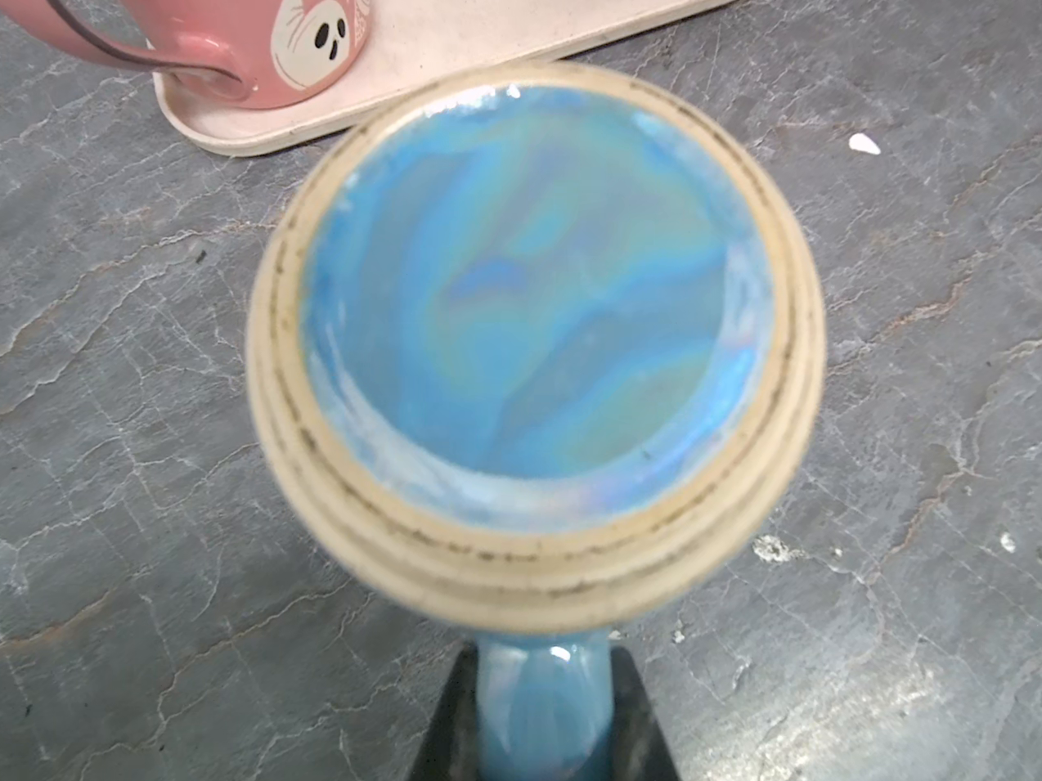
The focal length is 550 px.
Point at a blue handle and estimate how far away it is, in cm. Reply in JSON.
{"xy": [568, 715], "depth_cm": 7.2}
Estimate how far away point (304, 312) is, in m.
0.074
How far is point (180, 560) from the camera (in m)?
0.174
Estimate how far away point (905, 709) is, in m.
0.162
